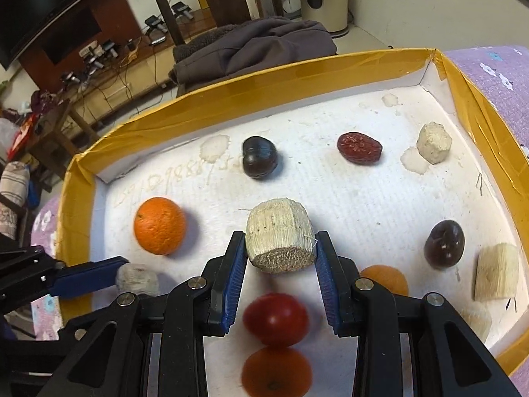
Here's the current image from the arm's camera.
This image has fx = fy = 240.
From the camera's own point of view, is the red date at x=359, y=148 toward its left or right?
Answer:
right
If a photographer sorted just the red tomato at x=275, y=320 and the red date at x=359, y=148 into near and far layers, would the red tomato at x=275, y=320 go in the background or the foreground?
Answer:
the foreground
Towing the red date at x=359, y=148 and the red tomato at x=275, y=320 away from the lens together, is the red tomato at x=275, y=320 the trailing one?
Answer:
yes
If the red date at x=359, y=148 tows the red tomato at x=275, y=320 behind it, which way is the pair heading in the image, right or left?
Answer:
right
